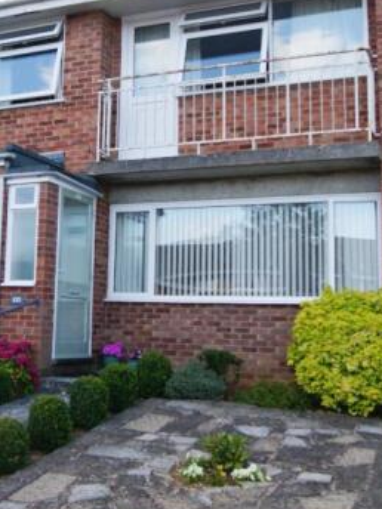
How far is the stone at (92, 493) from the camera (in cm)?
547.8
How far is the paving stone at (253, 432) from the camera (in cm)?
692.1
